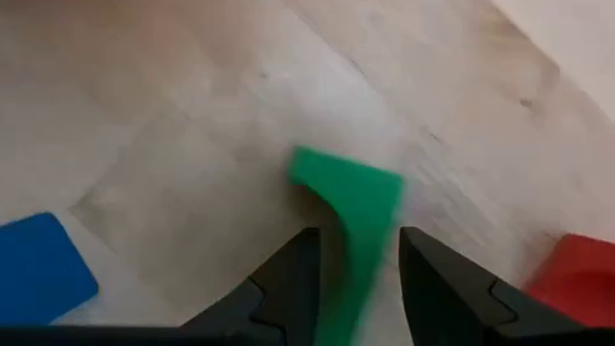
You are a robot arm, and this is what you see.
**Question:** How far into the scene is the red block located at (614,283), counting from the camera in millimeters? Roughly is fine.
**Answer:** 108 mm

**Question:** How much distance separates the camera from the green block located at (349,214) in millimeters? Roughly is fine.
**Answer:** 115 mm

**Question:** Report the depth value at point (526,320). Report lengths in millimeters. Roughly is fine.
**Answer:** 58 mm

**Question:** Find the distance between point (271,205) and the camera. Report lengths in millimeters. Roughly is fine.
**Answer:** 129 mm

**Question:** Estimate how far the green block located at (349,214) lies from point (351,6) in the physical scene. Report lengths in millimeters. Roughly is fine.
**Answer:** 66 mm

